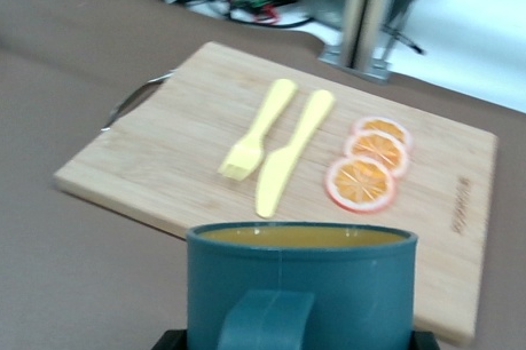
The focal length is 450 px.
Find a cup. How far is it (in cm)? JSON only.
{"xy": [301, 304], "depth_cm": 11.1}
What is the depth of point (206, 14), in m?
0.578
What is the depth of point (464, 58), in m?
0.604
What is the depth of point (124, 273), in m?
0.305
